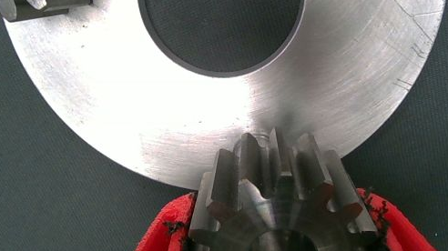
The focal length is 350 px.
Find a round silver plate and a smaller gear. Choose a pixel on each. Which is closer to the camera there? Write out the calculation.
Round silver plate: pixel (159, 116), depth ≈ 11.8 cm
Smaller gear: pixel (282, 227), depth ≈ 7.5 cm
Compare the depths: 7.5 < 11.8
Closer to the camera: smaller gear
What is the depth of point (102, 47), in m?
0.110
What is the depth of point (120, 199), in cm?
13.6
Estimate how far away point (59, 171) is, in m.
0.132
